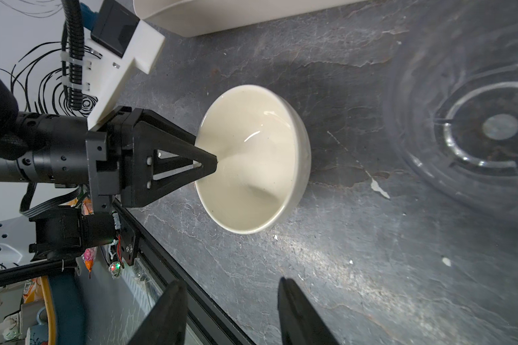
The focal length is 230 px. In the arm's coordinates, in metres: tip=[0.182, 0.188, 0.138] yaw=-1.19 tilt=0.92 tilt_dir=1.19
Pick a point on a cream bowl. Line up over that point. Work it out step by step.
Cream bowl: at (252, 130)
Spot straight below the gripper: (335, 237)
Error right in the image ≈ -0.064 m
Error up in the image ≈ 0.092 m
Image right, in the arm's axes = (cos(yaw), sin(yaw)) = (cos(-1.19), sin(-1.19)) = (0.372, -0.928)
Image up, in the arm's axes = (-sin(yaw), cos(yaw)) = (0.928, 0.372)
Move = error right × image right + error up × image up = -0.064 × (0.372, -0.928) + 0.092 × (0.928, 0.372) = (0.062, 0.094) m
Goal = tip + move = (0.182, 0.188) + (0.062, 0.094) = (0.244, 0.282) m
Distance to move = √(0.062² + 0.094²) = 0.113 m
Lined up before the move (within 0.02 m)? 0.113 ≥ 0.02, so no
